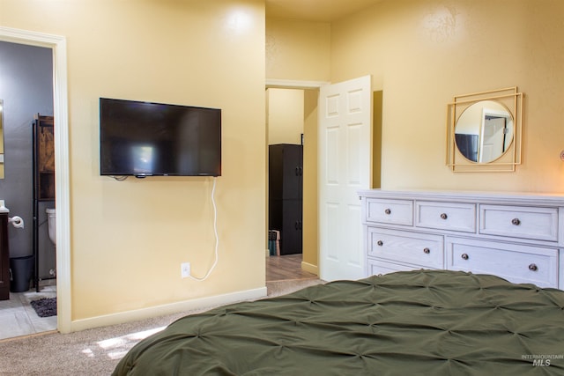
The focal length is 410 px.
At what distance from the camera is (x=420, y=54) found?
3.67 m

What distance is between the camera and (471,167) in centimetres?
327

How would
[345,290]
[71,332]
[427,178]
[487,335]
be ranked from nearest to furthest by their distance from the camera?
[487,335]
[345,290]
[71,332]
[427,178]

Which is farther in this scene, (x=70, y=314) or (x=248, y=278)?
(x=248, y=278)

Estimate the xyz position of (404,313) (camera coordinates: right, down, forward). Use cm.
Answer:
(39, 40, 131)

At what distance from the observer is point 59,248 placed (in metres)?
2.90

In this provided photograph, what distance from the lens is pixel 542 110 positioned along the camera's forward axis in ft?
9.43

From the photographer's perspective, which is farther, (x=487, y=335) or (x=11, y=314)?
(x=11, y=314)

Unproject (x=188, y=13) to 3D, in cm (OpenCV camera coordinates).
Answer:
(-78, -146, 341)

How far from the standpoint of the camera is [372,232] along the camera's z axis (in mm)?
3434

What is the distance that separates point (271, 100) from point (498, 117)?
159 inches

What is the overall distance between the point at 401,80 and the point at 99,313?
129 inches

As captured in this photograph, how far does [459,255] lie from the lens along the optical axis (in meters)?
2.82

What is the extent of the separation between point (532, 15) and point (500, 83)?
19.4 inches

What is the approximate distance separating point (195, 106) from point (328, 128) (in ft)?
5.16

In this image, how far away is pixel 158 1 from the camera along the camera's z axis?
3262mm

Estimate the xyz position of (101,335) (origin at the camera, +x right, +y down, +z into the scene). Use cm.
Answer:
(-128, 104, 289)

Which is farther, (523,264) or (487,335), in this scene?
(523,264)

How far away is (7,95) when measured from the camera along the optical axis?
4.18m

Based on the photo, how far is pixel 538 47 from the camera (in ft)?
9.49

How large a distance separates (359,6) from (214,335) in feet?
12.8

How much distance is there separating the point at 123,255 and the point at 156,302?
486 millimetres

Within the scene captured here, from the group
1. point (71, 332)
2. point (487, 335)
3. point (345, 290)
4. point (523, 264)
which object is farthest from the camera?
point (71, 332)
